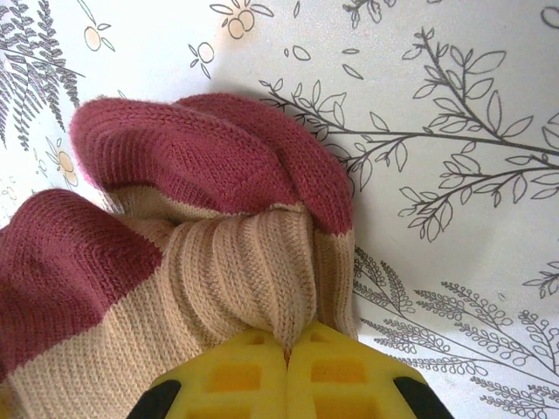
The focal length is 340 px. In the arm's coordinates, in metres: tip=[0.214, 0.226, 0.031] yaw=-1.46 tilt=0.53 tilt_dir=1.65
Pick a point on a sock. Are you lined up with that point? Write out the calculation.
Sock: at (219, 279)
Spot straight below the gripper: (321, 292)
Gap right in the image ~ -0.011 m
Gap up in the image ~ 0.023 m
Image right, in the arm's axes = (cos(yaw), sin(yaw)) = (cos(-1.46), sin(-1.46)) = (0.111, -0.994)
Image up, in the arm's axes = (-sin(yaw), cos(yaw)) = (0.994, 0.111)
Move = gap right * image right + gap up * image up = -0.011 * (0.111, -0.994) + 0.023 * (0.994, 0.111) = (0.022, 0.013) m
New position = tip + move = (0.214, 0.226) + (0.022, 0.013) = (0.236, 0.239) m
Distance to move = sqrt(0.022**2 + 0.013**2) = 0.026 m
Lined up (within 0.02 m)? 0.026 >= 0.02, so no
